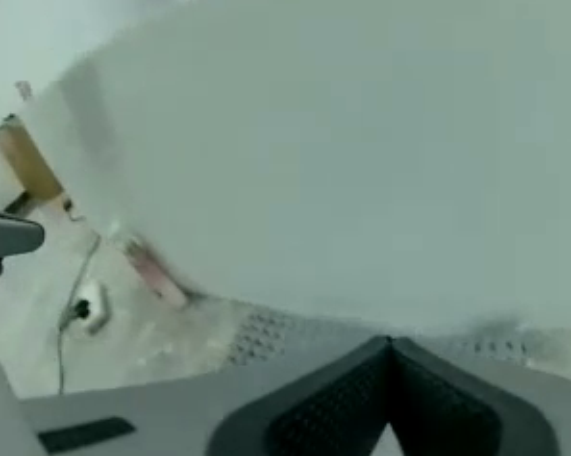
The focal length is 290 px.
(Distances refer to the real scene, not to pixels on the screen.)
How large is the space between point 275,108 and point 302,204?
14.6cm

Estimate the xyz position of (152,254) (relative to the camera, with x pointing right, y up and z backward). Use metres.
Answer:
(-0.341, -0.070, -0.779)

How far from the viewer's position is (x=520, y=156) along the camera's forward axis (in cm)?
23.7

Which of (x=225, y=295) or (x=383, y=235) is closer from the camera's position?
(x=383, y=235)

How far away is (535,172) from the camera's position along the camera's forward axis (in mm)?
237

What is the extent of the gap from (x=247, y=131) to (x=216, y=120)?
5.1cm

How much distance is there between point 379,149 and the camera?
1.042 feet

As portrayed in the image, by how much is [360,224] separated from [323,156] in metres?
0.114

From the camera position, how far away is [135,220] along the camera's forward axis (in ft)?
2.320

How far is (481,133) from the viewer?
0.804ft

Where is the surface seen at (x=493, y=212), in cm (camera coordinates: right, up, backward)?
(25.3, 1.5, -29.6)

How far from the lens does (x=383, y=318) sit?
53.7 centimetres

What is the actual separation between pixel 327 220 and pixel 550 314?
0.424 metres

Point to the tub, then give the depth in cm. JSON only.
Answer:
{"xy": [450, 99], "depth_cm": 24.0}

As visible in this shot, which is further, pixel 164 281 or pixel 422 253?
pixel 164 281

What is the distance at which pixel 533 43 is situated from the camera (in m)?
0.163

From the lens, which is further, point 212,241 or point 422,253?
point 212,241

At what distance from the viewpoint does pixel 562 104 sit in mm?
180
